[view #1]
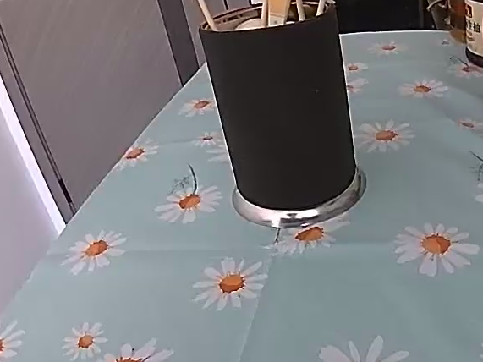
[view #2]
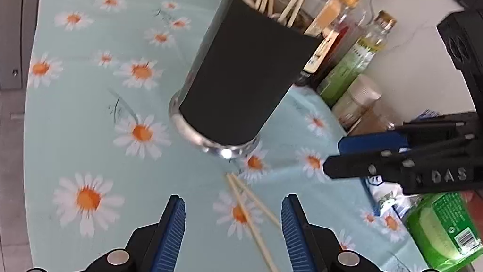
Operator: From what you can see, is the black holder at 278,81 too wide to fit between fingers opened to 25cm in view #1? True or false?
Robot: False
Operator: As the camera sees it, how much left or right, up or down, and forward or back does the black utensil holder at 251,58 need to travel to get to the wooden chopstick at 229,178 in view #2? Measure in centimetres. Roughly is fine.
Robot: 2cm left; 11cm down; 6cm forward
